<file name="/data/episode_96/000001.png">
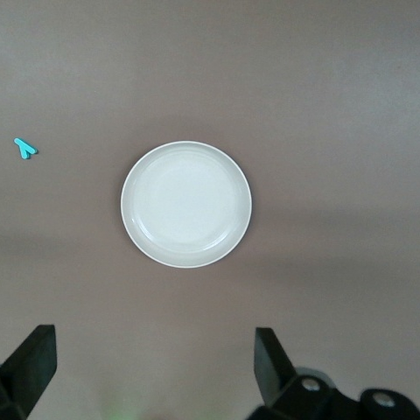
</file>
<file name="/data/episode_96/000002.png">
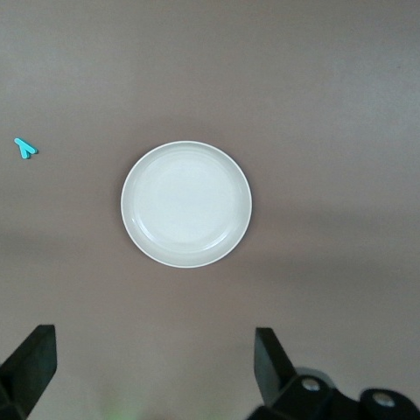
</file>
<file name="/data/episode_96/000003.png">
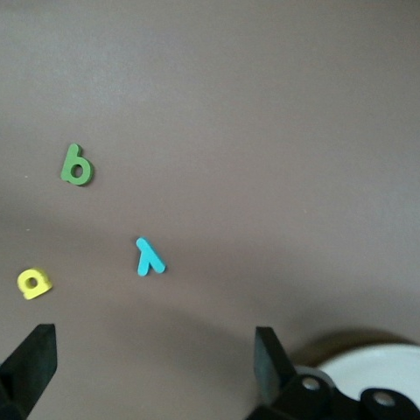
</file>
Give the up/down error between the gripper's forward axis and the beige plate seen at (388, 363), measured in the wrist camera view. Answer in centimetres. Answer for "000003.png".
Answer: down by 8.6
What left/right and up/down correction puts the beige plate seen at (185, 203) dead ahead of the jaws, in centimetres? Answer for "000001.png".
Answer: right by 2.2, up by 2.9
